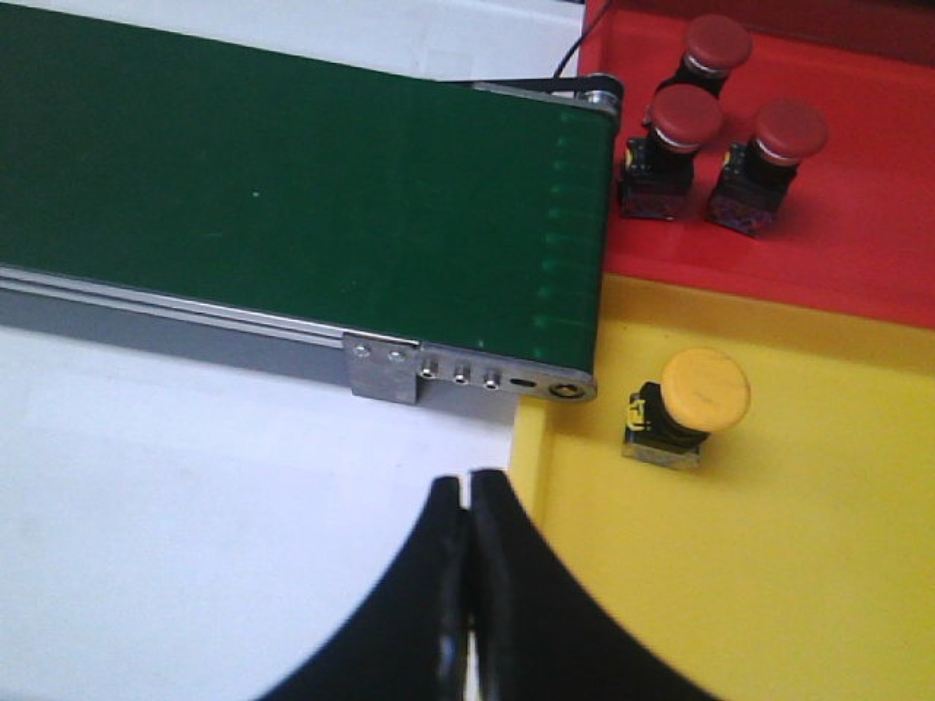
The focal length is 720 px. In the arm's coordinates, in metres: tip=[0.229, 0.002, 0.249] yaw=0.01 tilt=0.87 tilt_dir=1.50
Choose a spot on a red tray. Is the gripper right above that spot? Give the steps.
Red tray: at (849, 249)
Spot straight below the gripper: (436, 661)
Gap right in the image ≈ 0.245 m
Gap up in the image ≈ 0.222 m
Image right, in the arm's axes = (cos(yaw), sin(yaw)) = (cos(0.01), sin(0.01)) = (1.000, 0.010)
Image up, in the arm's axes = (-sin(yaw), cos(yaw)) = (-0.010, 1.000)
Move = gap right × image right + gap up × image up = 0.245 × (1.000, 0.010) + 0.222 × (-0.010, 1.000) = (0.243, 0.224) m
New position = tip + move = (0.229, 0.002) + (0.243, 0.224) = (0.472, 0.226) m
Length of the move = √(0.243² + 0.224²) = 0.330 m
Lined up (within 0.02 m)? 0.330 ≥ 0.02, so no
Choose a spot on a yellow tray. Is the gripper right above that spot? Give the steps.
Yellow tray: at (770, 568)
Spot straight below the gripper: (436, 661)
Gap right in the image ≈ 0.158 m
Gap up in the image ≈ 0.038 m
Image right, in the arm's axes = (cos(yaw), sin(yaw)) = (cos(0.01), sin(0.01)) = (1.000, 0.010)
Image up, in the arm's axes = (-sin(yaw), cos(yaw)) = (-0.010, 1.000)
Move = gap right × image right + gap up × image up = 0.158 × (1.000, 0.010) + 0.038 × (-0.010, 1.000) = (0.158, 0.040) m
New position = tip + move = (0.229, 0.002) + (0.158, 0.040) = (0.387, 0.042) m
Length of the move = √(0.158² + 0.040²) = 0.163 m
Lined up (within 0.02 m)? 0.163 ≥ 0.02, so no
